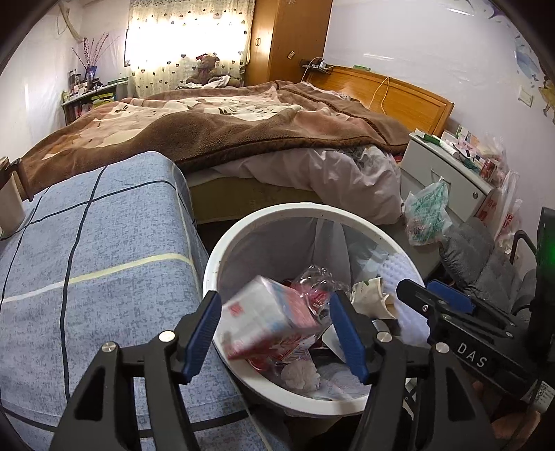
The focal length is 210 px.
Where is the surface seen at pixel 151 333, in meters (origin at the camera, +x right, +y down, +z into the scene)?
(-0.096, 0.074, 0.136)

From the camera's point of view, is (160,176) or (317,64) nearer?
(160,176)

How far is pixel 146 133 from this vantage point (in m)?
0.445

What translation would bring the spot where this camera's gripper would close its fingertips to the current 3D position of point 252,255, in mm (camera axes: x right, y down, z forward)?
(-25, -15, 121)

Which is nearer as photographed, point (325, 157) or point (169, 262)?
point (169, 262)

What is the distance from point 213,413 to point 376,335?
0.118 meters

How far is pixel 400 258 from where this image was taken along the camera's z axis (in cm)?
21.3

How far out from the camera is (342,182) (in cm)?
66.6

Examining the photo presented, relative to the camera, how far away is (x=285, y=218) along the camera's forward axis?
0.265 m

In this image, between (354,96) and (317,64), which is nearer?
(354,96)

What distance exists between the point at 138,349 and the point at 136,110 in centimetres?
139.6

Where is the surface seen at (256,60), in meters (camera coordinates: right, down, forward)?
(-0.188, -1.875, 1.662)

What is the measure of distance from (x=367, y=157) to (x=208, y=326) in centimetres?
77.3

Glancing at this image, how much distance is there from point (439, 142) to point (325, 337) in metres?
0.867

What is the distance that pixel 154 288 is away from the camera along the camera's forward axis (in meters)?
0.164

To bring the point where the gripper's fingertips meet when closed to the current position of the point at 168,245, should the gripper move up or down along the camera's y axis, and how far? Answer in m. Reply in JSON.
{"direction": "up", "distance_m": 0.028}

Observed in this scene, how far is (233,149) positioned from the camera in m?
0.506

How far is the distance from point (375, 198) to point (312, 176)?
0.283m

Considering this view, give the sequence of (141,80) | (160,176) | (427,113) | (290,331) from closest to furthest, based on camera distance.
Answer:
(290,331)
(160,176)
(427,113)
(141,80)

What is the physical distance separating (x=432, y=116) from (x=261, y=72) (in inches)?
64.28

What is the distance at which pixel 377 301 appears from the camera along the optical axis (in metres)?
0.199

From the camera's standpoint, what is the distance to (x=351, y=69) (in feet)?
3.902

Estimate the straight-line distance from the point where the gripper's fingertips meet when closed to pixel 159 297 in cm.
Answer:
10.3

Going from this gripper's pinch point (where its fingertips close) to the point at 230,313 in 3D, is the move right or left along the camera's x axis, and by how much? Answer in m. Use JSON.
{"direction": "left", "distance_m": 0.028}

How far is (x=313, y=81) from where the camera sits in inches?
62.07

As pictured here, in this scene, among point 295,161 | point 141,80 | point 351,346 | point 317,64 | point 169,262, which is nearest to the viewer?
point 351,346

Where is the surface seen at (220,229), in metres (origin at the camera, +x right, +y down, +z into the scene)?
(-0.169, -0.029, 0.663)
